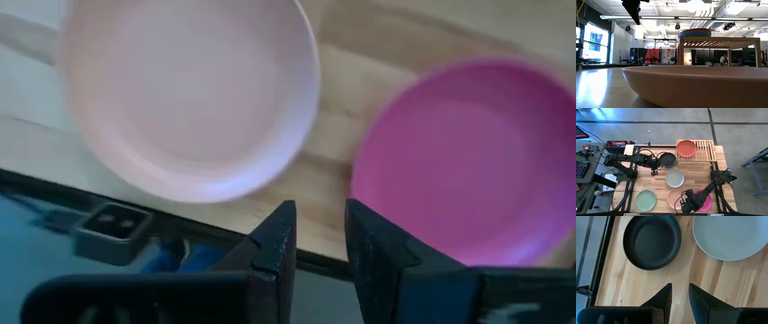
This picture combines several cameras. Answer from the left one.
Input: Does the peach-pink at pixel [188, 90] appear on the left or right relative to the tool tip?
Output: Left.
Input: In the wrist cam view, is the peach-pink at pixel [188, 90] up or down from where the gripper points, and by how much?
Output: 0.026 m up.
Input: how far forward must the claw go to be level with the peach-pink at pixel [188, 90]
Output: About 0.155 m.
